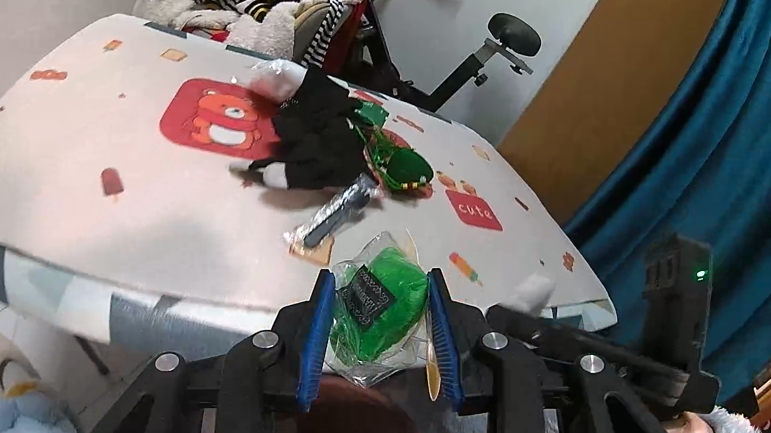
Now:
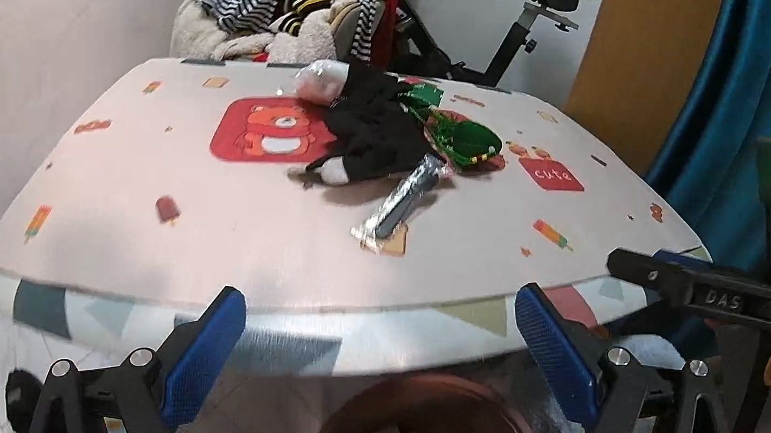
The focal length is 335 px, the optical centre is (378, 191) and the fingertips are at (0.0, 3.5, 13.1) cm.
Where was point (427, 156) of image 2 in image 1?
[362, 176]
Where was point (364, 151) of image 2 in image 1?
[307, 162]
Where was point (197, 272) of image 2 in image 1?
[134, 253]
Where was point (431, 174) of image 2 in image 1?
[363, 193]
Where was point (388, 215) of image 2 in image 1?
[318, 226]
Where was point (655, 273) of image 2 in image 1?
[538, 333]
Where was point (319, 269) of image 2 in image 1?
[248, 267]
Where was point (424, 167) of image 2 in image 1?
[358, 185]
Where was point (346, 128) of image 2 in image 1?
[293, 135]
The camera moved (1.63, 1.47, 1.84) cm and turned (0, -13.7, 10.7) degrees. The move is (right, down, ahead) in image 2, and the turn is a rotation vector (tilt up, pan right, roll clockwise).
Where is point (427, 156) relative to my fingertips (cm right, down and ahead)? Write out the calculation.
In image 1: (362, 176)
Lens distortion: small
With the camera's turn undone = (362, 176) rotated by (0, 13.7, -10.7) degrees = (440, 171)
Shift in y = 171 − 156 = 15 px
Pixels from centre = 171 − 191 = -20 px
Depth = (focal length × move down − pixels from centre × move ahead) ÷ shift = (335 × 1.47 − (-20) × 1.84) ÷ 15 = (492.45 − (-36.8)) ÷ 15 = 529.25 ÷ 15 = 35.3 cm
Right of the camera = (x − centre x) × depth ÷ focal length = (427 − 378) × 35.3 ÷ 335 = 5.2 cm
Down from the camera = (y − centre y) × depth ÷ focal length = (156 − 191) × 35.3 ÷ 335 = -3.7 cm
Offset = (right, down, depth) − fingertips = (5.2, -3.7, 35.3) − (0.0, 3.5, 13.1) = (5.2, -7.2, 22.2) cm
Between the fingers? no
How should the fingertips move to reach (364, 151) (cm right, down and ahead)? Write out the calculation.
In image 1: (307, 162)
Lens distortion: too large to triangulate
Estimated depth ≈ 31.8 cm
Right of the camera = (x − centre x) × depth ÷ focal length = (364 − 378) × 31.8 ÷ 335 = -1.3 cm
Down from the camera = (y − centre y) × depth ÷ focal length = (151 − 191) × 31.8 ÷ 335 = -3.8 cm
Offset = (right, down, depth) − fingertips = (-1.3, -3.8, 31.8) − (0.0, 3.5, 13.1) = (-1.3, -7.3, 18.7) cm
Between the fingers? no
